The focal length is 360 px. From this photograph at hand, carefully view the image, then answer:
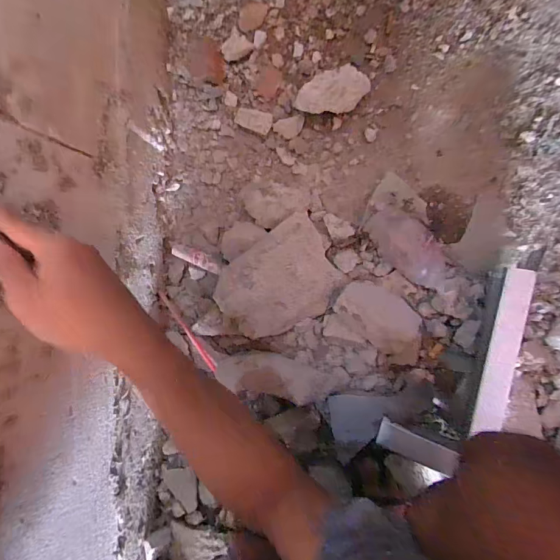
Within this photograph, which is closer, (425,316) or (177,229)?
(425,316)

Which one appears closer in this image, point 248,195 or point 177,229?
point 248,195

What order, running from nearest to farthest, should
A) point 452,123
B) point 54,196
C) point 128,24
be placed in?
point 54,196, point 128,24, point 452,123

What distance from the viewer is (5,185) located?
342mm

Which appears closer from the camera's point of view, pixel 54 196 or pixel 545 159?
pixel 54 196

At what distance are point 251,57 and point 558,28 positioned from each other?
483 millimetres

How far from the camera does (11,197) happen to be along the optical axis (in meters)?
0.347

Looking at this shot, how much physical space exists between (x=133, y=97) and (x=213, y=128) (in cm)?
15.2

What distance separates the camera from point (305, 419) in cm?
56.1

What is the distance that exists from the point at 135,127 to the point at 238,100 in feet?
0.652

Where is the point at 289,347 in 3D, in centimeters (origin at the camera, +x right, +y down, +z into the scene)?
(1.6, 11.1, 59.6)

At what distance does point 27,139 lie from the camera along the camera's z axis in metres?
0.367

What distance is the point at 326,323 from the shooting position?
569mm

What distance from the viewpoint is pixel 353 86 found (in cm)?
55.9

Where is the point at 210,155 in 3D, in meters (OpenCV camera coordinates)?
(-0.124, -0.224, 0.648)

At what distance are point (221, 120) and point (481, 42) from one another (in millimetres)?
440

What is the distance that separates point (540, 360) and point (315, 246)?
365 millimetres

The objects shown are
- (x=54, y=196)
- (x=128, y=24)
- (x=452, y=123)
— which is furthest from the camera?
(x=452, y=123)

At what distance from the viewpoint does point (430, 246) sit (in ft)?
1.752

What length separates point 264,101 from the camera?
2.073 ft

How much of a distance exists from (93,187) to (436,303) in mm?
501

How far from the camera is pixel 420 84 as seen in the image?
589 mm

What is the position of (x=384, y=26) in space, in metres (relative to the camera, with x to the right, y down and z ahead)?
(0.172, -0.417, 0.592)
